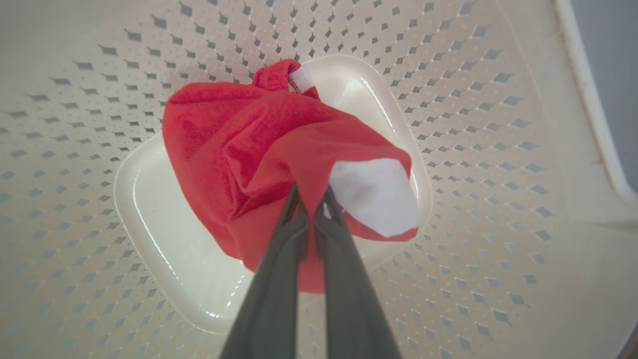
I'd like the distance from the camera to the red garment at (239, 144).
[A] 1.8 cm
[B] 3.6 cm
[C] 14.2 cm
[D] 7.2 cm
[C] 14.2 cm
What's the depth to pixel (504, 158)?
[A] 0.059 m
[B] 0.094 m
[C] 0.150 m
[C] 0.150 m
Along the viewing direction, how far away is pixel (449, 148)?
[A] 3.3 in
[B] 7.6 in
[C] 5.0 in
[B] 7.6 in
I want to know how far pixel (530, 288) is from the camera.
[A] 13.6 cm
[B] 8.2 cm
[A] 13.6 cm
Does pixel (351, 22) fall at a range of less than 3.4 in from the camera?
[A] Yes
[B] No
[B] No
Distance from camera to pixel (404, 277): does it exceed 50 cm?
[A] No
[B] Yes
[A] No
